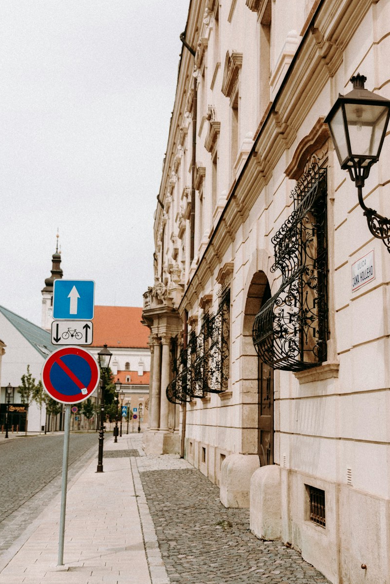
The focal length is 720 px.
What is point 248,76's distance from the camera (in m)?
13.1

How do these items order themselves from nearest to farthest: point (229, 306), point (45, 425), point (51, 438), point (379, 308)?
point (379, 308) < point (229, 306) < point (51, 438) < point (45, 425)

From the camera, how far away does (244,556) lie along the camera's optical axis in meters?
7.93

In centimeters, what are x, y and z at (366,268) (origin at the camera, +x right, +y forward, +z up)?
(145, 608, 20)

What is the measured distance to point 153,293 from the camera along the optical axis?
94.1 feet

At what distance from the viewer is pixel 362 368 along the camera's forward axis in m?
6.19

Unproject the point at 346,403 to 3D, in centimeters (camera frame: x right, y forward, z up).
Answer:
(141, 670, -104)

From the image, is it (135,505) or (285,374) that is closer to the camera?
(285,374)

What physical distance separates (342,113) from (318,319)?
2.93 meters

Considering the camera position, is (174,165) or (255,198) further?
(174,165)

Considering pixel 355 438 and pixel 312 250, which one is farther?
pixel 312 250

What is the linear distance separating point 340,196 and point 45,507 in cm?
811

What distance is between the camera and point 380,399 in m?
5.67

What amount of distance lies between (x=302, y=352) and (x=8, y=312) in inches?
2558

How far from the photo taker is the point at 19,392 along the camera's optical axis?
63.7 m

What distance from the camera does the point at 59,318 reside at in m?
7.92

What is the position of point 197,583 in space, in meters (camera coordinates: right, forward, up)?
(0.03, 6.66, -2.68)

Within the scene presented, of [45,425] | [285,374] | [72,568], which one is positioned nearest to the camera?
[72,568]

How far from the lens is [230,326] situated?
14.4 m

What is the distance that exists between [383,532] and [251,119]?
342 inches

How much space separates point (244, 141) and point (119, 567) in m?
8.01

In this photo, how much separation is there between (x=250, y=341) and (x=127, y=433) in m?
48.2

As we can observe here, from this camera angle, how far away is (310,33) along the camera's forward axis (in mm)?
7453
